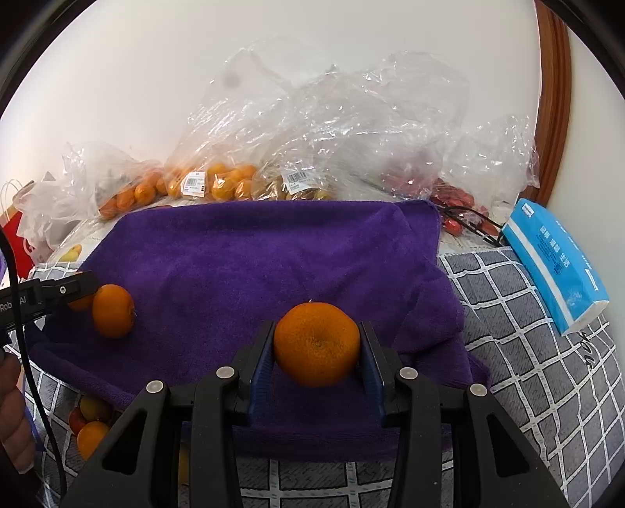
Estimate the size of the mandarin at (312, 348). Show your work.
True span ≈ 3.7 cm
Endpoints: (288, 375), (345, 313)
Span in the image = √((345 - 288)² + (375 - 313)²) = 84 px
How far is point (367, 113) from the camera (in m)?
0.217
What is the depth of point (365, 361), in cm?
9.1
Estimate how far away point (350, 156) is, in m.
0.252
